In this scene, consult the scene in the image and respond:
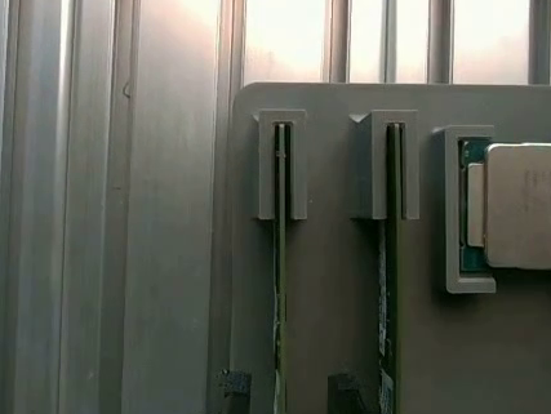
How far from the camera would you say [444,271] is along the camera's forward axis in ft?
0.583

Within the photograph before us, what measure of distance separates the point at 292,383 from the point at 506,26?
0.158 metres

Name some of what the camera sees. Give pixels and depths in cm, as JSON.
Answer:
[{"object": "grey holder", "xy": [524, 374], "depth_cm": 18.8}]

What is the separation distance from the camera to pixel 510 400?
7.39 inches

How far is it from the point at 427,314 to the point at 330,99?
86 mm

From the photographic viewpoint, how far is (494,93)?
0.622 feet

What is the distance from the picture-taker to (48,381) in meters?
0.185

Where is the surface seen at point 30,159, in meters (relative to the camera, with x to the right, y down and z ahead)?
(-0.091, -0.018, 0.186)

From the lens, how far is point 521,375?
188mm

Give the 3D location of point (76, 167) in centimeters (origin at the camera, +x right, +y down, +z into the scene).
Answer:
(-7.4, -1.5, 18.7)

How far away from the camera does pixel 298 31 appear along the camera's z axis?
192 mm

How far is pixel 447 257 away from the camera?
0.575 ft

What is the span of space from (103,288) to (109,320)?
12 mm

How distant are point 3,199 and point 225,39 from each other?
10.3 centimetres

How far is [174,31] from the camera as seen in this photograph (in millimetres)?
189
